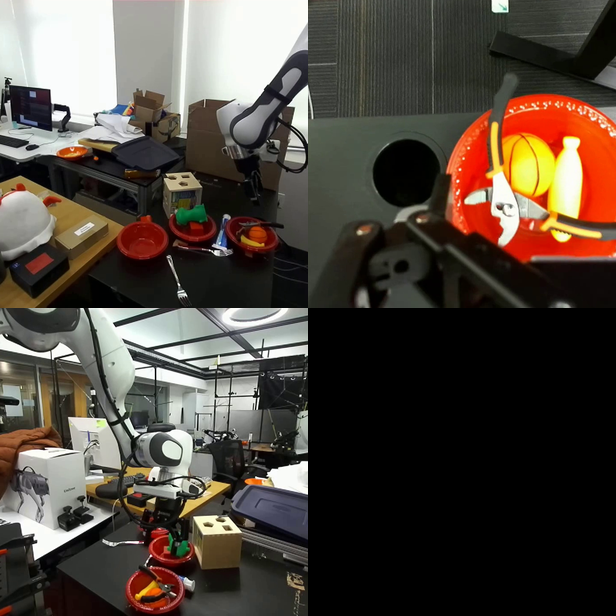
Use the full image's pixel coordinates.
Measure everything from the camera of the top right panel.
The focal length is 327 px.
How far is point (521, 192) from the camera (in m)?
0.28
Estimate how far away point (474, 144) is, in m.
0.29
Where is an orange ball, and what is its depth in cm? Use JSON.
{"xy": [528, 165], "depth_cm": 28.1}
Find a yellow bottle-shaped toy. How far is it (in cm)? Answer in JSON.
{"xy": [566, 178], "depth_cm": 29.2}
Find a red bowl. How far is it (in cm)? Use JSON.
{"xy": [615, 136], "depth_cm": 28.7}
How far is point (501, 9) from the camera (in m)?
1.11
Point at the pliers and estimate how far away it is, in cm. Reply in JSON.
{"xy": [504, 200], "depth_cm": 27.9}
